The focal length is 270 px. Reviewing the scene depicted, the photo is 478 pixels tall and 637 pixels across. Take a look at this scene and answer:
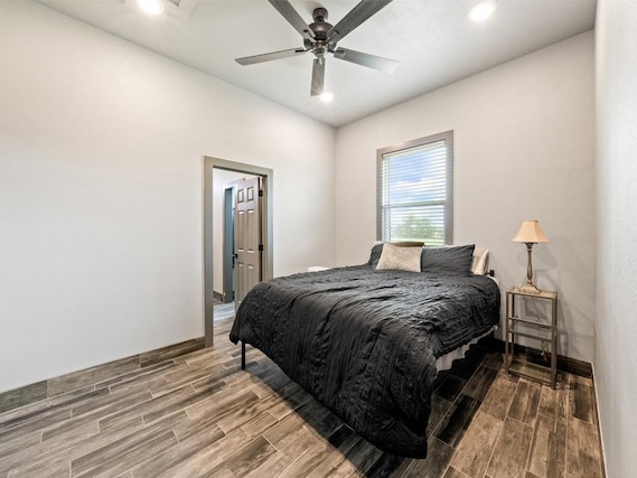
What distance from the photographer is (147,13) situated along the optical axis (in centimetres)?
225

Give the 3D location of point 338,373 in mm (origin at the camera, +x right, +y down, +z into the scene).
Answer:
(119, 792, 1614)

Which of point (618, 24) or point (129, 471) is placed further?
point (129, 471)

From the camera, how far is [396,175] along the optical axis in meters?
3.93

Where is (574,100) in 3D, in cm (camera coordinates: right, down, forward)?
(232, -126, 249)

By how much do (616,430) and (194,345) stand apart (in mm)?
3184

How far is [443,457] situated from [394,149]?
134 inches

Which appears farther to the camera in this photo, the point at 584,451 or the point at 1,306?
the point at 1,306

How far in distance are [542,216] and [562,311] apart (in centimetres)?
91

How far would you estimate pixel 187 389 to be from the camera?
7.39ft

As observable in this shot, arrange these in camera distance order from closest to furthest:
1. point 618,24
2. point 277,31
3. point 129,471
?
point 618,24
point 129,471
point 277,31

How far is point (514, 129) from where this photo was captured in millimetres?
2847

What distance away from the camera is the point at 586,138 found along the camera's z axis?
2.45m

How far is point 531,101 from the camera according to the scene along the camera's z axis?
9.00ft

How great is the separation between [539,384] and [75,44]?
15.8ft

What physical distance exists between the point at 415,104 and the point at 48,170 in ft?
13.0

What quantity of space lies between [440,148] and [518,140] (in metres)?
0.83

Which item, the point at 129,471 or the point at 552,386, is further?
the point at 552,386

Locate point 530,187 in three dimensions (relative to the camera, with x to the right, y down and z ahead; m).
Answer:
(2.11, -0.51, 2.75)

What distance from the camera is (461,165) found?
323 cm

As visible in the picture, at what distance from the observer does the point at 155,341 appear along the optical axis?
271 centimetres

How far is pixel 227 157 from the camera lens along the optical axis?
3281 millimetres

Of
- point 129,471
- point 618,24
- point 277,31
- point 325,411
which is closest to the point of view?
point 618,24
